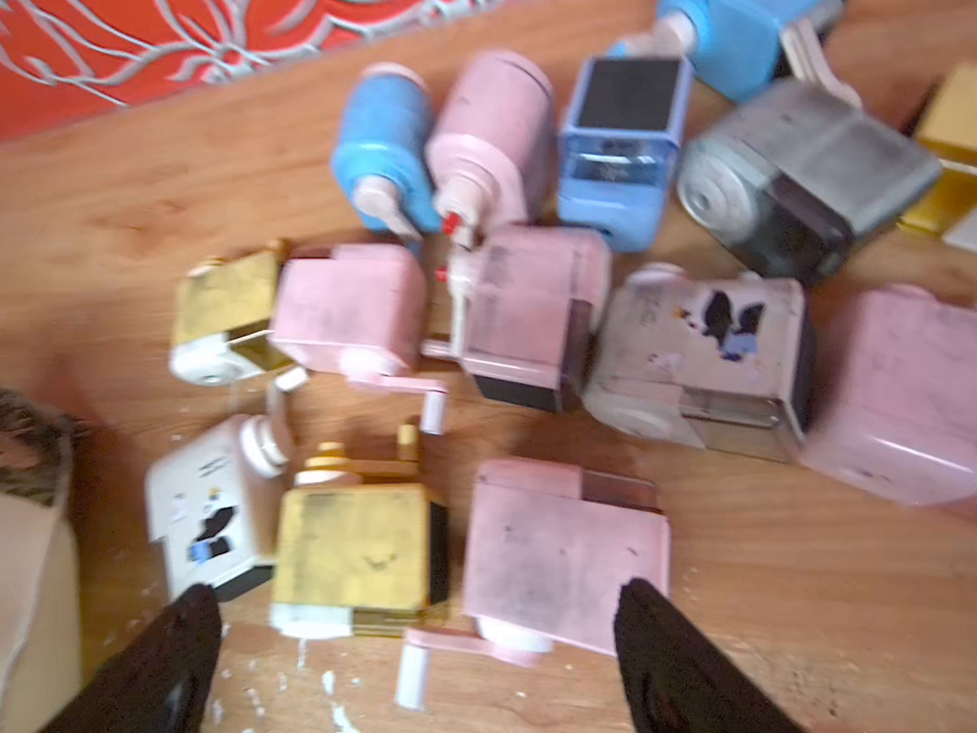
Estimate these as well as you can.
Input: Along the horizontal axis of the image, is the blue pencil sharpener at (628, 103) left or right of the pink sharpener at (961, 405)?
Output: Left
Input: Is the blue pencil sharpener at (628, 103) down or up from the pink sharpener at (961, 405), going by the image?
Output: Up
